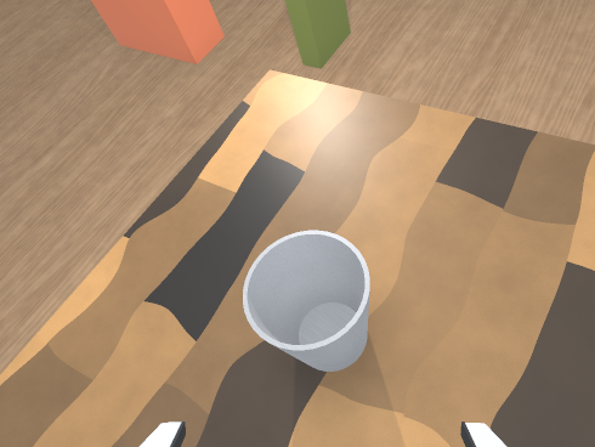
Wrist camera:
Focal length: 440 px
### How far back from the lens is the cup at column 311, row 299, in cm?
approximately 34.1 cm

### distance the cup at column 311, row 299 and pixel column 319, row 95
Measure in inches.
approximately 10.0 in

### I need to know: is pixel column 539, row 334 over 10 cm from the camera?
yes

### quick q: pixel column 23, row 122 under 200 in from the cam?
yes

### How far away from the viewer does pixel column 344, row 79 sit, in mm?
approximately 1695 mm

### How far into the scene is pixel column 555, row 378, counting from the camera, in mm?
approximately 282 mm

